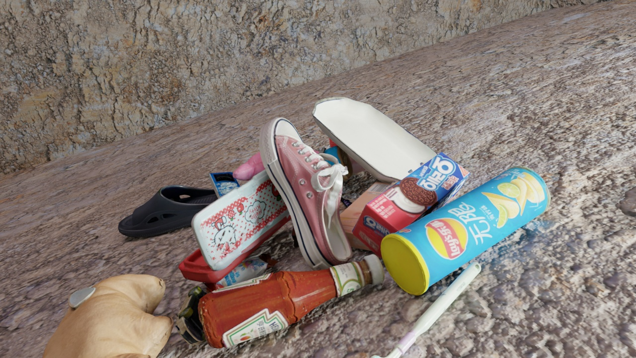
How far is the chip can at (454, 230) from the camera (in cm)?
53.2
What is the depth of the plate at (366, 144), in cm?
81.9
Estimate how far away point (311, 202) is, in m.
0.564
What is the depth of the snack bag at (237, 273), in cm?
62.0
